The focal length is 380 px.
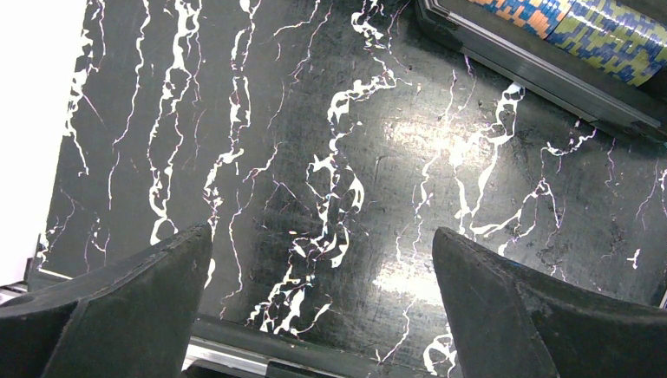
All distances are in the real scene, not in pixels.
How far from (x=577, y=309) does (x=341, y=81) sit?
0.904 ft

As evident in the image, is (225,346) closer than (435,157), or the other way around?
(435,157)

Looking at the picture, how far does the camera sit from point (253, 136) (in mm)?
324

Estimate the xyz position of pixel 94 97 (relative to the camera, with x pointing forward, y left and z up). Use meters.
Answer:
(0.337, 0.220, 0.084)

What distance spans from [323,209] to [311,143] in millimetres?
57

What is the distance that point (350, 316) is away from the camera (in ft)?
1.049

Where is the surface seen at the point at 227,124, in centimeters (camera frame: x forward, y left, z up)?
(32.6, 9.3, 5.7)

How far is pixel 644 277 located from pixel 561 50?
0.635 ft

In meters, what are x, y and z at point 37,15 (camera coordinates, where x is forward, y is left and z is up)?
(0.312, 0.253, 0.149)

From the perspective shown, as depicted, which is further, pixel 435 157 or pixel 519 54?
pixel 435 157

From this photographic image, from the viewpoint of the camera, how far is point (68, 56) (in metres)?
0.338

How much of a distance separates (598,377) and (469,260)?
0.052 m

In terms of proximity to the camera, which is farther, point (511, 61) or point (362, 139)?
point (362, 139)

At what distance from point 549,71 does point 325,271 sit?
0.736 ft

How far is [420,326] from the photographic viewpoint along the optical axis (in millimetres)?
314

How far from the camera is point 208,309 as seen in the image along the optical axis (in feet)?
1.087

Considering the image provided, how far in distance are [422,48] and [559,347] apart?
0.928ft

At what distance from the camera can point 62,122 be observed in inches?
13.40

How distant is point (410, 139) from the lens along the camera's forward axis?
313 millimetres

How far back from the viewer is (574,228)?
0.302 metres

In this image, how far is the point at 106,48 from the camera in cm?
33.5
